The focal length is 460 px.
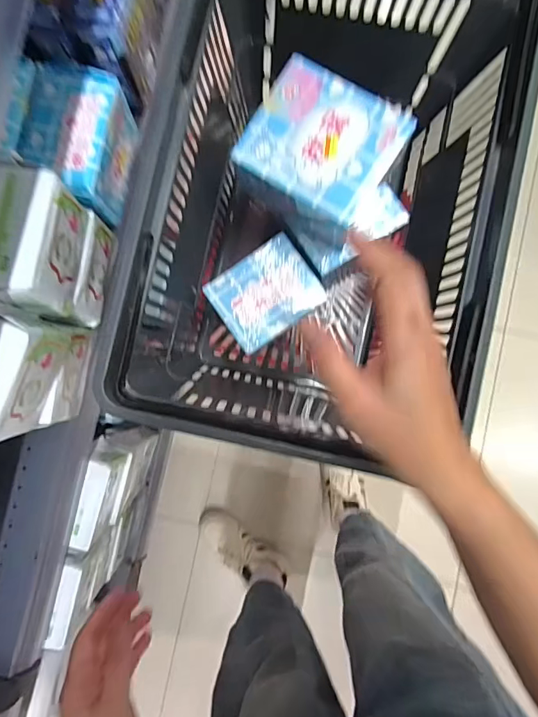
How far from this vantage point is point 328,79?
40.5 centimetres

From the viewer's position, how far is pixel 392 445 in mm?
251

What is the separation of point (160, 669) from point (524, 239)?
1.28m

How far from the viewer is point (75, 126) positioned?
458 millimetres

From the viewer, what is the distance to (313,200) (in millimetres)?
409

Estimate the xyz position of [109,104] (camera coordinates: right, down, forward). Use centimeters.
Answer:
(-17.0, -27.1, 46.0)

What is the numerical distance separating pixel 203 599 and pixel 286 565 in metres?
0.20

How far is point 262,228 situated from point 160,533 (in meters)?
0.77

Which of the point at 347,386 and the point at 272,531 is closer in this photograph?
the point at 347,386

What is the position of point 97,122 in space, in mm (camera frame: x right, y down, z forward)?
(-182, -250, 459)

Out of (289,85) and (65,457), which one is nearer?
(289,85)

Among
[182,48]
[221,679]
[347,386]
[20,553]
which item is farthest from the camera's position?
[221,679]

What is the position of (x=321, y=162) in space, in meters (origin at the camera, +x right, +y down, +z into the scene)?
(0.046, -0.179, 0.407)

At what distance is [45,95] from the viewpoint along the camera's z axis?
458 mm

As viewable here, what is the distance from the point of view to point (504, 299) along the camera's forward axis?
1090mm

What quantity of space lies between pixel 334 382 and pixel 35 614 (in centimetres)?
57.2

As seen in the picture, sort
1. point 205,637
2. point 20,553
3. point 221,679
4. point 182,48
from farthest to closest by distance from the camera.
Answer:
1. point 205,637
2. point 221,679
3. point 20,553
4. point 182,48

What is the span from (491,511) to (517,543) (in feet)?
0.08

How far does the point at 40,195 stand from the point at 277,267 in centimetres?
24.5

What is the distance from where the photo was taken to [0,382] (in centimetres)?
38.7

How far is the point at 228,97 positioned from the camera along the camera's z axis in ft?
1.70

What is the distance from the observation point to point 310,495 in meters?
1.04

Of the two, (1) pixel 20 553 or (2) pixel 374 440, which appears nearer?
(2) pixel 374 440
